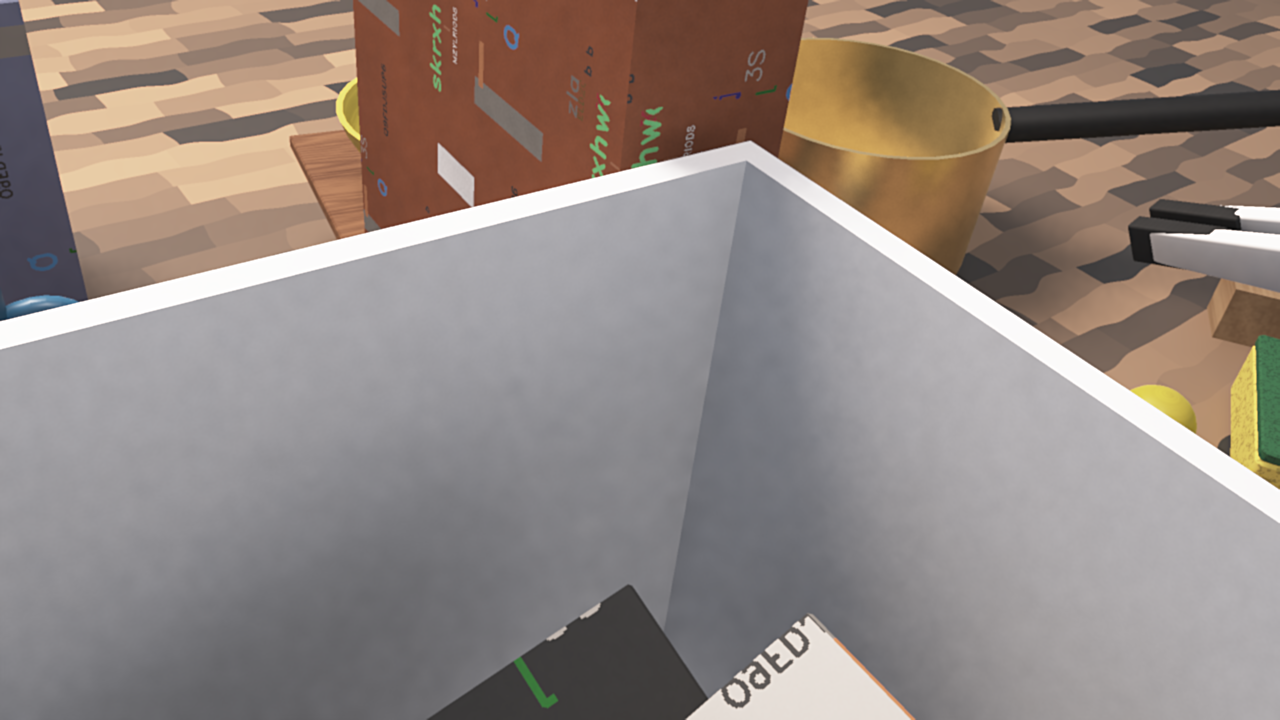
Of the cube at (x=1243, y=313) and the spot at (x=627, y=682), the camera is closer to the spot at (x=627, y=682).
Checking the spot at (x=899, y=659) against the spot at (x=94, y=679), the farther from the camera turns out to be the spot at (x=899, y=659).
The z-distance from the camera to the spot at (x=894, y=132) is 77cm.
The spot at (x=1123, y=452) has a depth from the camera of 24cm.
The spot at (x=191, y=644) sits 29cm from the camera.
